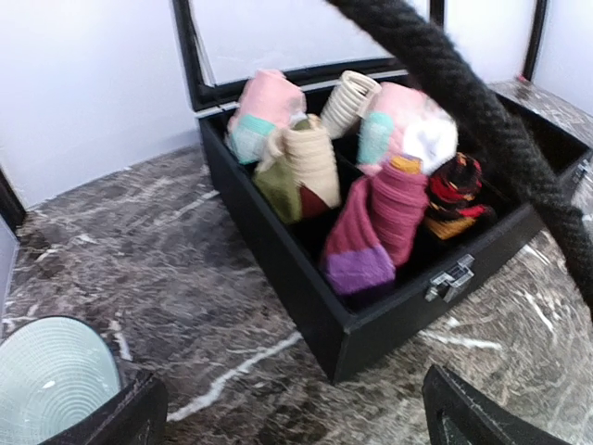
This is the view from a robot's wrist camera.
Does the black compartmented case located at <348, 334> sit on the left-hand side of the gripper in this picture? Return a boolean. false
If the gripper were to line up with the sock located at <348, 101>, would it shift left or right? right
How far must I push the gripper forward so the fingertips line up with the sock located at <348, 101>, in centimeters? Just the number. 24.7
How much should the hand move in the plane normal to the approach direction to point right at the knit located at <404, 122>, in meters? 0.086 right, 0.066 up
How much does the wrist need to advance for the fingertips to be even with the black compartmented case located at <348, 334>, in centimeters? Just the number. 3.3
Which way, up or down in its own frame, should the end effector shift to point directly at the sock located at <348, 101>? up
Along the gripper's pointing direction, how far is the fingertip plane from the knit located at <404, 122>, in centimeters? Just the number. 17.6
